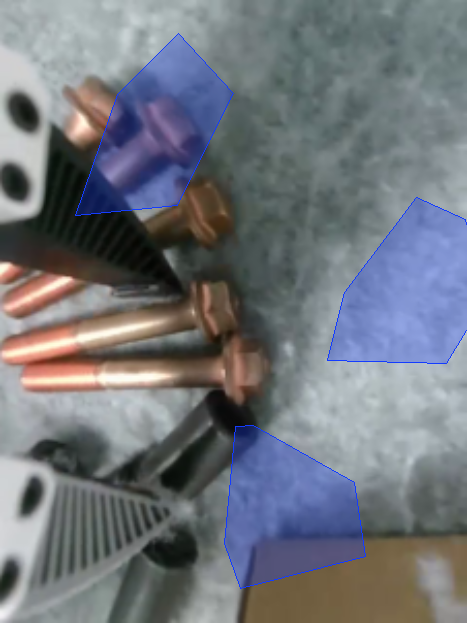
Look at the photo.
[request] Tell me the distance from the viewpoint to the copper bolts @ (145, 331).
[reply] 12.1 cm
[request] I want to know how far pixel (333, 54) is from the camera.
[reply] 10.8 cm
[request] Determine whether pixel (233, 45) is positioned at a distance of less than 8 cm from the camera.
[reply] No
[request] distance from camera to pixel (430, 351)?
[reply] 10.9 cm
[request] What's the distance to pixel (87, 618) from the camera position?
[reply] 13.7 cm
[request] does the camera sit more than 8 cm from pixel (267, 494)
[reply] Yes
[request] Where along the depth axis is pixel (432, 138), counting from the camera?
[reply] 10.6 cm
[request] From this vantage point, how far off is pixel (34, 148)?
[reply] 7.5 cm
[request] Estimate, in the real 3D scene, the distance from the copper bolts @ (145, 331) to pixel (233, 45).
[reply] 7.8 cm
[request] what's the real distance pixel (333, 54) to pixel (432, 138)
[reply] 3.2 cm
